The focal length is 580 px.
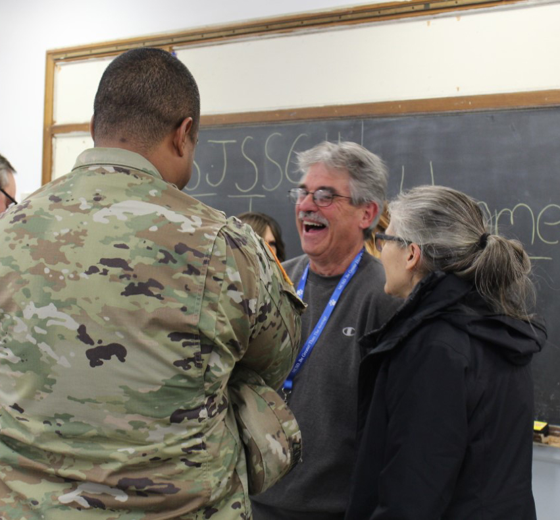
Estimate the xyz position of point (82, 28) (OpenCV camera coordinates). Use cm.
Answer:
(-121, -142, 355)

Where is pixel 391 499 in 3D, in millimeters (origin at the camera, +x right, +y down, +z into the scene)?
(245, 524, 1268)

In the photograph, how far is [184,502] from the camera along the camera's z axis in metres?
1.01

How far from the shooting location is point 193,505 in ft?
3.31

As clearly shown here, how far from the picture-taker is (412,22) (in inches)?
105

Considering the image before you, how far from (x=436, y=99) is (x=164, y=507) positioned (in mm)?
2167

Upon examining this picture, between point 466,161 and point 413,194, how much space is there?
1116 mm

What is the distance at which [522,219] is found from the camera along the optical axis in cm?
244

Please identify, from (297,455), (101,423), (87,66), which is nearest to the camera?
(101,423)

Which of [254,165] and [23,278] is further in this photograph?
[254,165]

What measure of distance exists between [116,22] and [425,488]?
319cm

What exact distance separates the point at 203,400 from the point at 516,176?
75.7 inches

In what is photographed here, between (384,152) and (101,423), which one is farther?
(384,152)

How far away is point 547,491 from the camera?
2.35m

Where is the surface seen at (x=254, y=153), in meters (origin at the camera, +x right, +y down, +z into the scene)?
(-0.13, -0.56, 3.04)

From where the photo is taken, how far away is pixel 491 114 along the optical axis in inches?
98.1

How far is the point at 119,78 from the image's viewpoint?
44.6 inches

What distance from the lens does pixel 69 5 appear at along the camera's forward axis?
3.58 meters

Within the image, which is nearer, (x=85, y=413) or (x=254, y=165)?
(x=85, y=413)

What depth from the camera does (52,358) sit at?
98 cm

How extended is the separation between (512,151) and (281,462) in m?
1.86

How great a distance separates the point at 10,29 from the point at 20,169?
92 cm

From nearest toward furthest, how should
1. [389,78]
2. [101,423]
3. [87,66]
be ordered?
[101,423], [389,78], [87,66]
